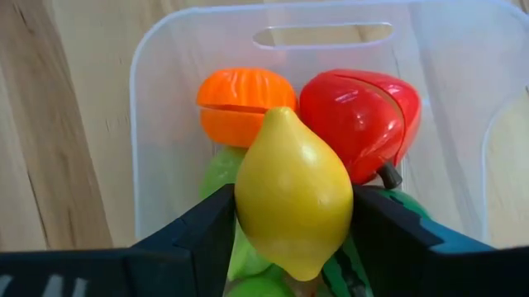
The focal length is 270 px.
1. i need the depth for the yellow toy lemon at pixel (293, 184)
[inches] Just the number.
3.3
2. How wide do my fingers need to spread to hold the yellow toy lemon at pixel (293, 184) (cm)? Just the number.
4.2
